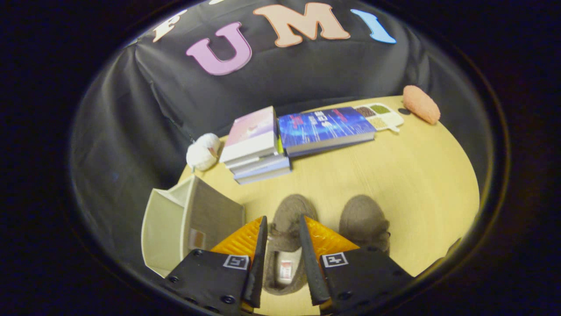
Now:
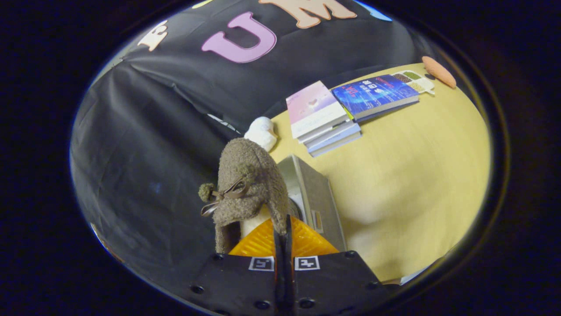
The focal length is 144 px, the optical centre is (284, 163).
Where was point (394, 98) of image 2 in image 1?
[339, 135]
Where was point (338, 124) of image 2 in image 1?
[265, 156]
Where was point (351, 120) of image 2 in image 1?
[281, 153]
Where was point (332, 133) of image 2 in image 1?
[259, 164]
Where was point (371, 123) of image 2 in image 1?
[306, 159]
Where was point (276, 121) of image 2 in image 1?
[224, 141]
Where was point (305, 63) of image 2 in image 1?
[271, 86]
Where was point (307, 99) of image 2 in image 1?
[250, 124]
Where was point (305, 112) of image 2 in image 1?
[241, 137]
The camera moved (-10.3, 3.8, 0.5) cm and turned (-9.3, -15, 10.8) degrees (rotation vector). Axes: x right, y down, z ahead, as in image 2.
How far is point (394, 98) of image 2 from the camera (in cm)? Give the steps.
Same point in image 1: (339, 135)
Lens distortion: too large to triangulate
Estimated depth ≈ 27.5 cm
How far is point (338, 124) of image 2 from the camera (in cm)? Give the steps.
Same point in image 1: (265, 156)
Lens distortion: too large to triangulate
Estimated depth ≈ 34.2 cm
